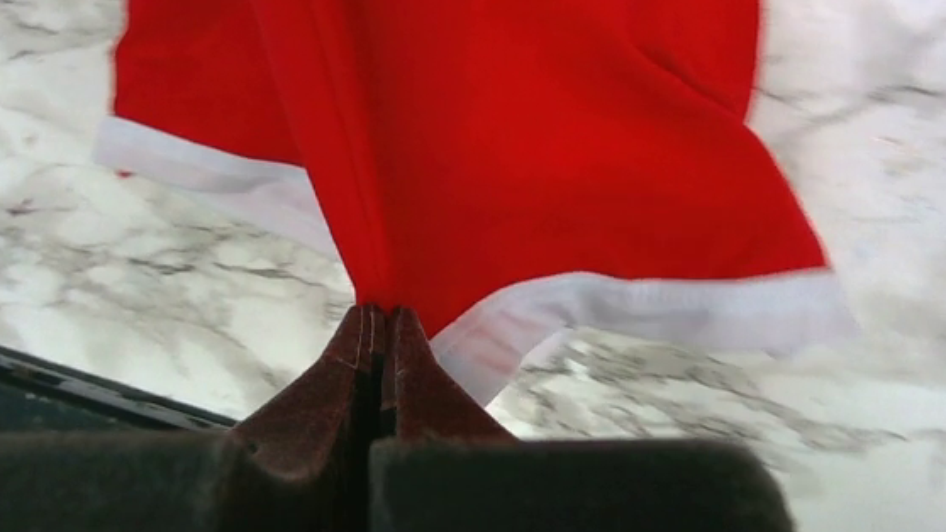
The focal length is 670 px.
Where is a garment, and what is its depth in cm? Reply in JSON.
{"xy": [450, 56], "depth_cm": 20.7}
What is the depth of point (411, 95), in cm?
20.9
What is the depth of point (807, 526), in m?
0.260
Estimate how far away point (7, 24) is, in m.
0.260
